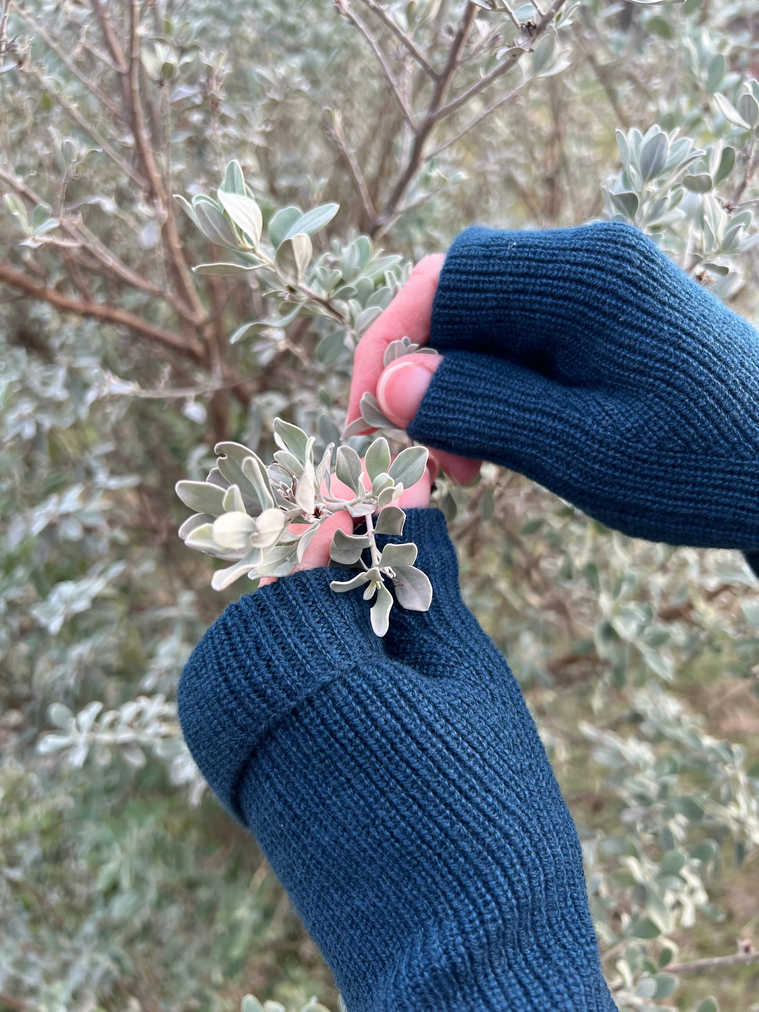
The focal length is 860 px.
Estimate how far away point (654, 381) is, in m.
0.291
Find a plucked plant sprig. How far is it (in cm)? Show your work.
Position in the image: (298, 511)
Edges: (176, 489), (415, 546)
Span in the image = √((415 − 176)² + (546 − 489)²) = 246 px
True span ≈ 7.5 cm
Distance from the camera = focal length × true span / span in the image = 860 × 7.5 / 246 = 26.2 cm
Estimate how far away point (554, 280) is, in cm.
30.0
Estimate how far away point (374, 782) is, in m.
0.264
